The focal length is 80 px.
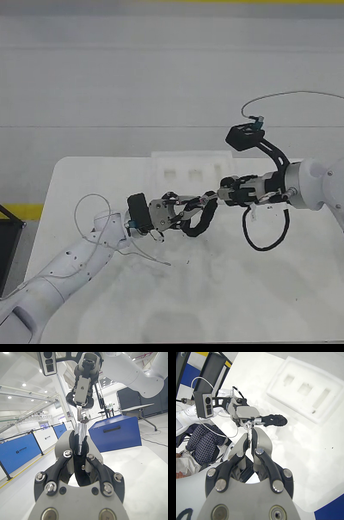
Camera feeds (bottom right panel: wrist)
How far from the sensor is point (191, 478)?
0.312m

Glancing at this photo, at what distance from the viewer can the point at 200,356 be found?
1291mm

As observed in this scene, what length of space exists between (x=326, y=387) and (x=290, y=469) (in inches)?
17.43

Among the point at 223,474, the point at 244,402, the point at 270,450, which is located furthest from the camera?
the point at 244,402

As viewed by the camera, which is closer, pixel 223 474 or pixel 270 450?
pixel 223 474

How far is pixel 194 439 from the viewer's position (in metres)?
0.787

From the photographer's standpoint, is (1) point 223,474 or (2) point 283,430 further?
(2) point 283,430

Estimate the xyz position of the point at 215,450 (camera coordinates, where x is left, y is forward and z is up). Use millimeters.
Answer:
(522, 832, -169)

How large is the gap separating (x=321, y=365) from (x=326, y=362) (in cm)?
2.7

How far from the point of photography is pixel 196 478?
1.080 ft

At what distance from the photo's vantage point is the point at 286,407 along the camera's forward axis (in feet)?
1.374

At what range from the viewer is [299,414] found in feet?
1.325

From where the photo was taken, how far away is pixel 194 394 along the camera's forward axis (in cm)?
16.5

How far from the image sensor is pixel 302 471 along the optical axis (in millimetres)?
432

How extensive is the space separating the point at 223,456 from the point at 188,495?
2.344 feet

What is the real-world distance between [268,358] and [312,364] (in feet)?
0.788

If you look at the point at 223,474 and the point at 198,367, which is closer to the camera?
the point at 223,474

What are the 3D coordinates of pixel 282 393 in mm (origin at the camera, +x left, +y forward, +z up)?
(-115, 382, 215)

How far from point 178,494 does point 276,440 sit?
485mm

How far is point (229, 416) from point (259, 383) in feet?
0.996

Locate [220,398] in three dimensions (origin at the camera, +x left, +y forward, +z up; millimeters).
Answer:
(135, 237, 126)

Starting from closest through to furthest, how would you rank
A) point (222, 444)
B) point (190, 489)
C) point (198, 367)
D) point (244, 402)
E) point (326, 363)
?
point (244, 402), point (190, 489), point (326, 363), point (222, 444), point (198, 367)

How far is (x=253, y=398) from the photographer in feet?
1.542
